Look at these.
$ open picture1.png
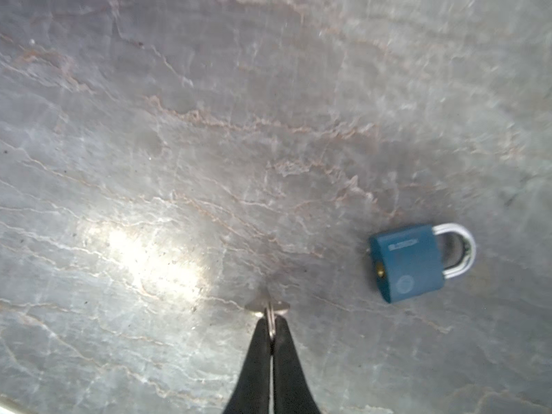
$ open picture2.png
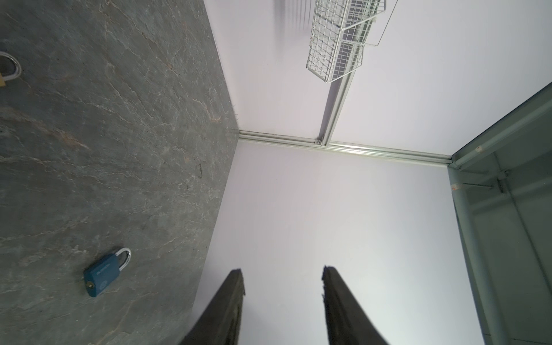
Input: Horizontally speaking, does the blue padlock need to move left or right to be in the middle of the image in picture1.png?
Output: left
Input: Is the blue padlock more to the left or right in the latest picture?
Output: left
